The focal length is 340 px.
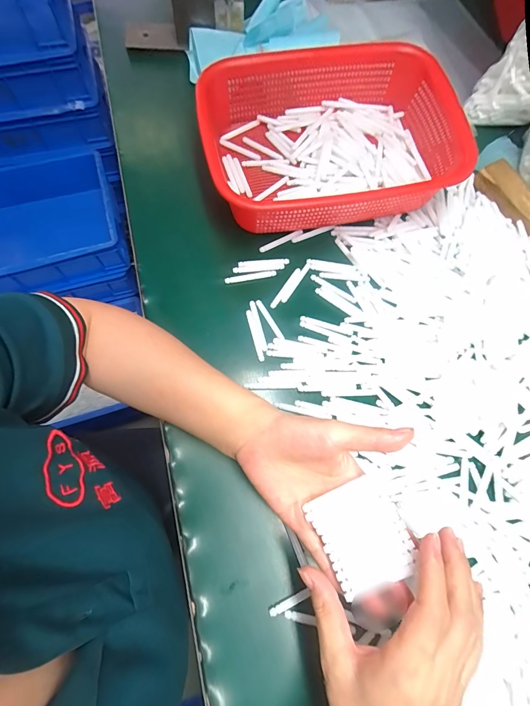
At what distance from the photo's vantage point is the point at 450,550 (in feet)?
0.740

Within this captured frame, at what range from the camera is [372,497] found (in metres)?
0.246

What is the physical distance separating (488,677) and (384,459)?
0.180 m

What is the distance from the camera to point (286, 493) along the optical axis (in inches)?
10.37

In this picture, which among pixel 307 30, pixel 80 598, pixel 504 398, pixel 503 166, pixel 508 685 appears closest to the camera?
pixel 80 598

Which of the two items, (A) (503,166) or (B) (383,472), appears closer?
(B) (383,472)

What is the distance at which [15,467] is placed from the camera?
187 millimetres

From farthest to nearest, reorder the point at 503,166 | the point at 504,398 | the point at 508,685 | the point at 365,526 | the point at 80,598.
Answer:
1. the point at 503,166
2. the point at 504,398
3. the point at 508,685
4. the point at 365,526
5. the point at 80,598

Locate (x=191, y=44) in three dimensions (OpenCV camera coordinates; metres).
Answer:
(-0.102, -0.431, 0.473)

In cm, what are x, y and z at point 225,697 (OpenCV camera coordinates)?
(-3.1, 26.9, 26.4)

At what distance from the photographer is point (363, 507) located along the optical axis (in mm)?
248

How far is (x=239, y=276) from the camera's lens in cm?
38.4

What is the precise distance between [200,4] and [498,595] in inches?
28.87

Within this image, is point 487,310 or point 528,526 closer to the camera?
point 528,526

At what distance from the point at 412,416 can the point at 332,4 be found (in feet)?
2.171

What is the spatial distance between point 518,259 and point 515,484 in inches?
10.06

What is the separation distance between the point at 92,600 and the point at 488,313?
437mm

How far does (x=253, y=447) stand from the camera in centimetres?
26.3

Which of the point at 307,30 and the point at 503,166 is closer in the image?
the point at 503,166

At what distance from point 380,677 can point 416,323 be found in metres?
0.299

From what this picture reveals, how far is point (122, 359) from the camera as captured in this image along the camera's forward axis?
28.9 centimetres

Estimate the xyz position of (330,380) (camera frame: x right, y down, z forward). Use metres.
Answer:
(0.068, 0.029, 0.349)

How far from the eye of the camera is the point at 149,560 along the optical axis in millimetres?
252
